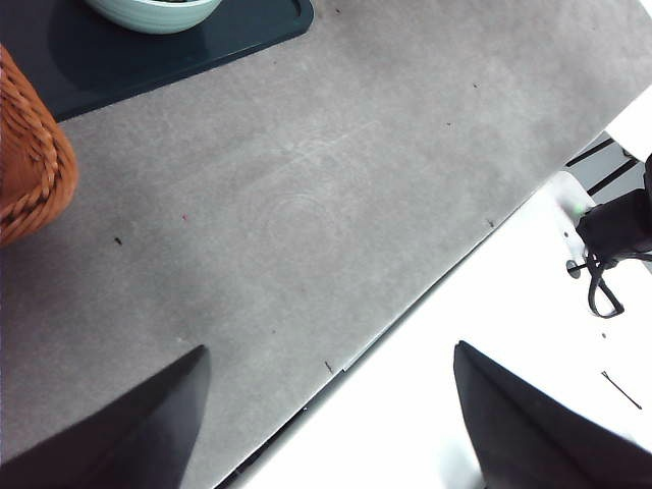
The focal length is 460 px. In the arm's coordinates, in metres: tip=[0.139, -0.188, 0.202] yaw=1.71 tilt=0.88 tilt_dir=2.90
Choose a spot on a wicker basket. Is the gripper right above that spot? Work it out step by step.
Wicker basket: pixel (37, 157)
Spot straight below the gripper: (209, 417)
Error right in the image ≈ -0.107 m
Error up in the image ≈ 0.110 m
Image right, in the arm's axes = (cos(yaw), sin(yaw)) = (cos(1.71), sin(1.71)) = (-0.139, 0.990)
Image up, in the arm's axes = (-sin(yaw), cos(yaw)) = (-0.990, -0.139)
Move = error right × image right + error up × image up = -0.107 × (-0.139, 0.990) + 0.110 × (-0.990, -0.139) = (-0.094, -0.121) m
Goal = tip + move = (0.139, -0.188) + (-0.094, -0.121) = (0.045, -0.309) m
Distance to move = √((-0.094)² + (-0.121)²) = 0.153 m
Lined up (within 0.02 m)? 0.153 ≥ 0.02, so no
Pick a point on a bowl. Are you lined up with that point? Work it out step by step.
Bowl: pixel (144, 15)
Spot straight below the gripper: (209, 417)
Error right in the image ≈ -0.077 m
Error up in the image ≈ 0.243 m
Image right, in the arm's axes = (cos(yaw), sin(yaw)) = (cos(1.71), sin(1.71)) = (-0.139, 0.990)
Image up, in the arm's axes = (-sin(yaw), cos(yaw)) = (-0.990, -0.139)
Move = error right × image right + error up × image up = -0.077 × (-0.139, 0.990) + 0.243 × (-0.990, -0.139) = (-0.230, -0.110) m
Goal = tip + move = (0.139, -0.188) + (-0.230, -0.110) = (-0.091, -0.298) m
Distance to move = √((-0.230)² + (-0.110)²) = 0.255 m
Lined up (within 0.02 m)? 0.255 ≥ 0.02, so no
